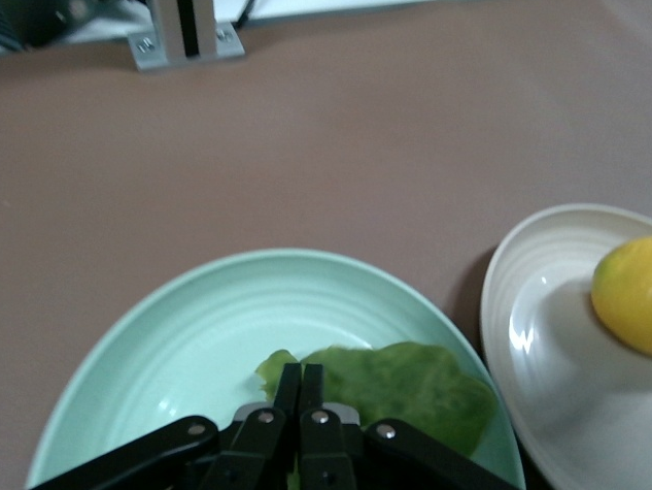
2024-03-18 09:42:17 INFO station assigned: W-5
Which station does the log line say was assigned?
Station W-5
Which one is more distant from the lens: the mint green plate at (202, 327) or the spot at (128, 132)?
spot at (128, 132)
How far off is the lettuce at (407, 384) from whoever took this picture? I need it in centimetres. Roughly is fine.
18
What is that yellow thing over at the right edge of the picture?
It looks like a lemon.
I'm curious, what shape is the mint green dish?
Round
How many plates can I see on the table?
There are two plates.
